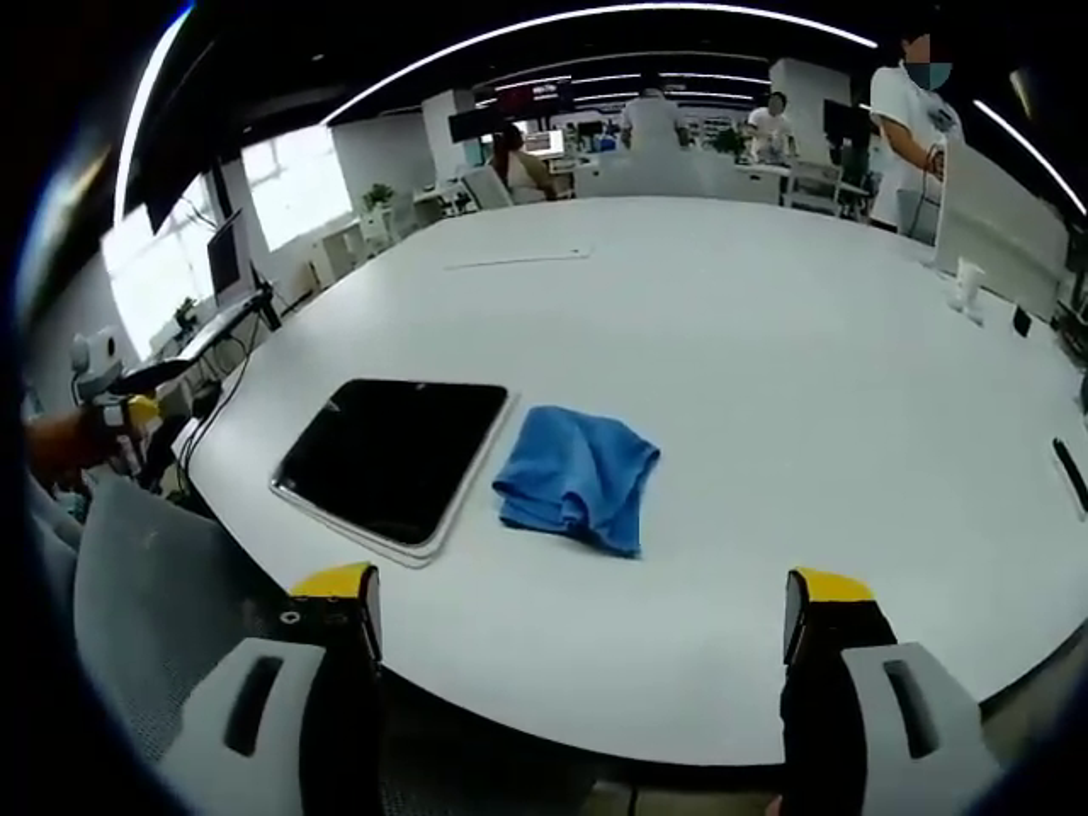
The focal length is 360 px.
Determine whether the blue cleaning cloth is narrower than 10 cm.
Yes.
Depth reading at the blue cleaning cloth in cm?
Around 20.2 cm.
